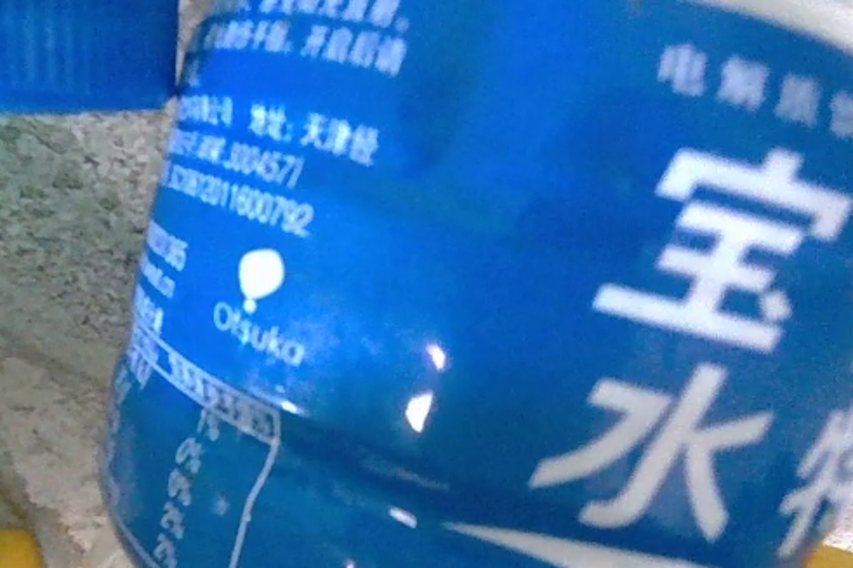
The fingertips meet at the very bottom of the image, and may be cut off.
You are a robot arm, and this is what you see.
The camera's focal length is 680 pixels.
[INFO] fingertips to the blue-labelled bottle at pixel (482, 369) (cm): 5.6
